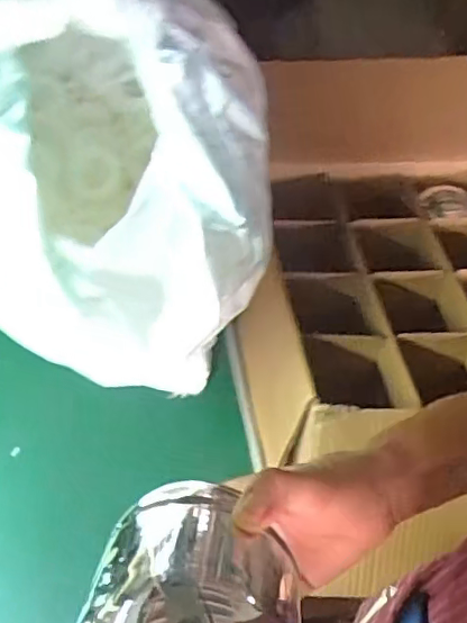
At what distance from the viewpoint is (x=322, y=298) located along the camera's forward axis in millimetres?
794

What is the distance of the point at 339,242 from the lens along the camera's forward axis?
0.864 metres

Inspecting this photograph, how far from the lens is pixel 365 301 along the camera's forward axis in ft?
2.627

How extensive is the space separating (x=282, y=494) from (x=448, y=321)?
1.877 ft

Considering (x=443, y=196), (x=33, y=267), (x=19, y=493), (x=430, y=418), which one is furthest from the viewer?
(x=443, y=196)

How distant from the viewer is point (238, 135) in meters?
0.646

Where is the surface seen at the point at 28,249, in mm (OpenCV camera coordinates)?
(-198, -60, 628)

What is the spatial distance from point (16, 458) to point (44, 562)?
0.408 feet

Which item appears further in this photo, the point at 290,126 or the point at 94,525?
the point at 290,126

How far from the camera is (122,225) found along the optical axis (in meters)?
0.608

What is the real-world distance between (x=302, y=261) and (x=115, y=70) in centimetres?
33.2

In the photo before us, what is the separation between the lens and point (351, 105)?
3.339 feet

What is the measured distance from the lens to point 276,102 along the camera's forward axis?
92.3cm

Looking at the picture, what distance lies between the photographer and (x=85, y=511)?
746 millimetres

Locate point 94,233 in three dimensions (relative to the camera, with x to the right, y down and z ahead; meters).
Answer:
(-0.152, -0.084, 0.715)

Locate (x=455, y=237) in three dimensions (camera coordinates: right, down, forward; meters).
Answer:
(0.287, -0.094, 0.878)

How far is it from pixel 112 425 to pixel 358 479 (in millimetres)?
485

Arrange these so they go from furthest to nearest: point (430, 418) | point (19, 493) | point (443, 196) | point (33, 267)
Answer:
point (443, 196) → point (19, 493) → point (33, 267) → point (430, 418)

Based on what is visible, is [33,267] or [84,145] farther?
[84,145]

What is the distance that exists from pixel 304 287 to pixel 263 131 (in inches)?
8.11

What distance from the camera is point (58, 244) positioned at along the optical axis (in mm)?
606

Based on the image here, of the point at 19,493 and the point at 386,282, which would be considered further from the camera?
the point at 386,282

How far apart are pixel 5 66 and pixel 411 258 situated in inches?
21.40
